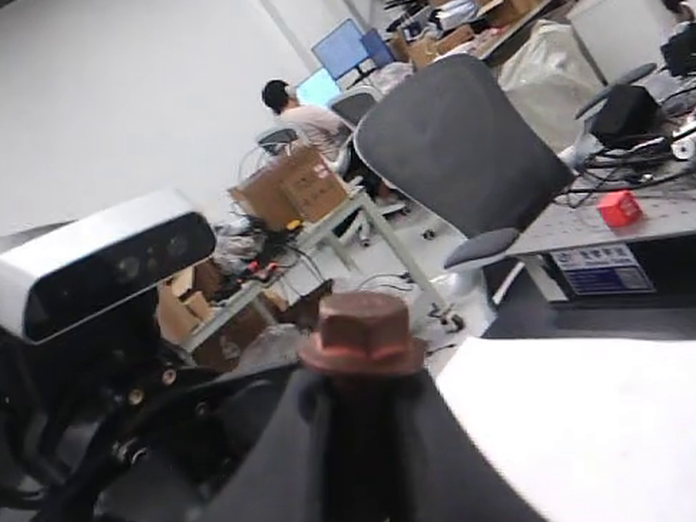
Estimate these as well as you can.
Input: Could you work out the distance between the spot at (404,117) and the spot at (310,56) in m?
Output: 2.5 meters
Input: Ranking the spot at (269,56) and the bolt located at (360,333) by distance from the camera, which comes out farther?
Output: My answer is the spot at (269,56).
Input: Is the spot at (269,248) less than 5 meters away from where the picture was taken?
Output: Yes
